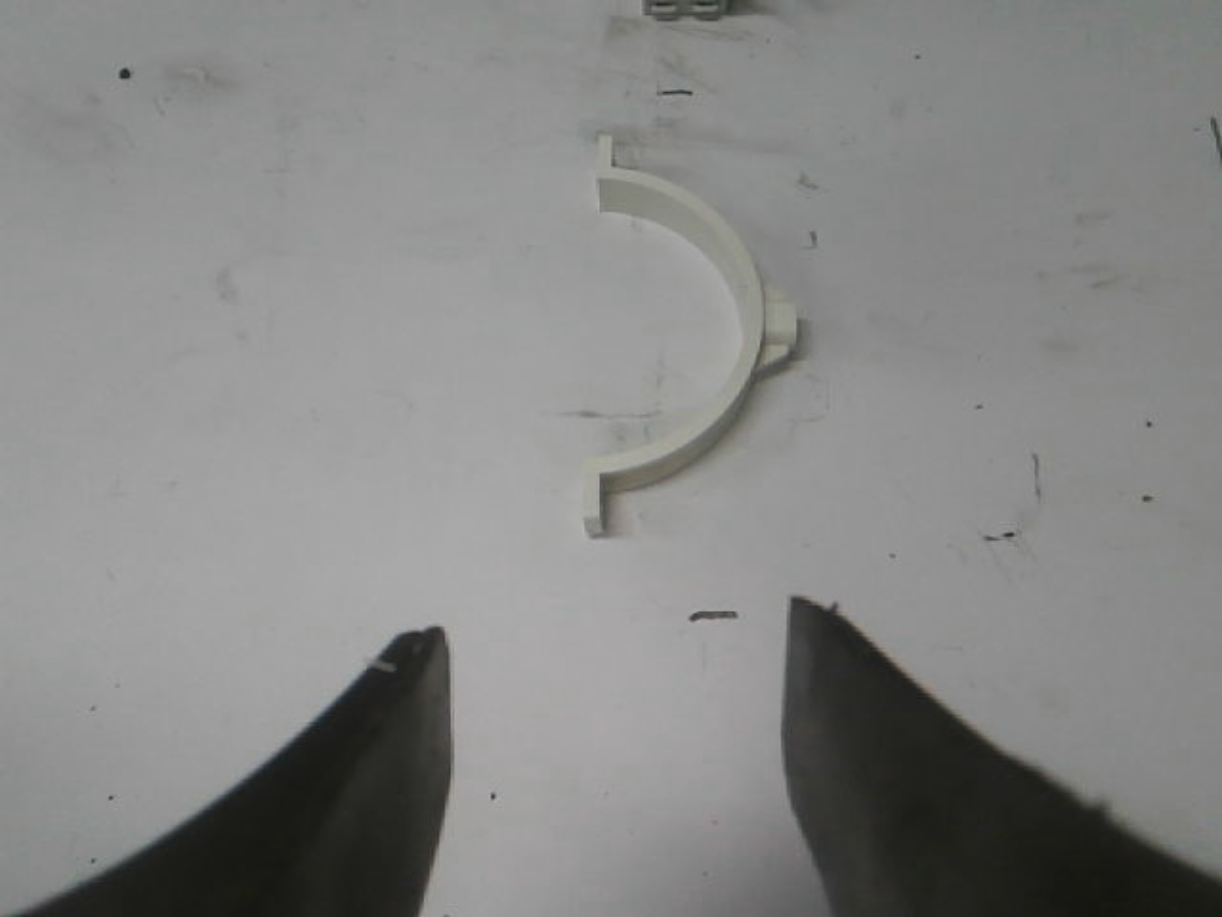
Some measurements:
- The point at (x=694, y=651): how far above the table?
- about 0.000 metres
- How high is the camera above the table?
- about 0.307 metres
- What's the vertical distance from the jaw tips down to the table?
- about 0.188 metres
